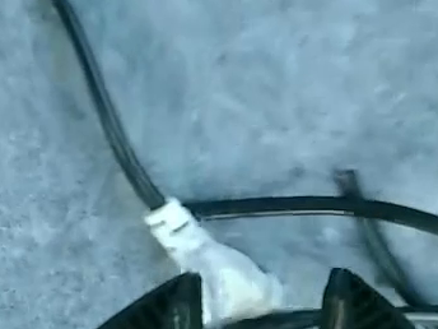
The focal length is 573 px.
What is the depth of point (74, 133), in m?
0.136
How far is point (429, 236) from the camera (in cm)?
14.5
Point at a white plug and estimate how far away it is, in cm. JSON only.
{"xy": [208, 255], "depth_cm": 14.3}
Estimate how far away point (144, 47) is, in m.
0.127
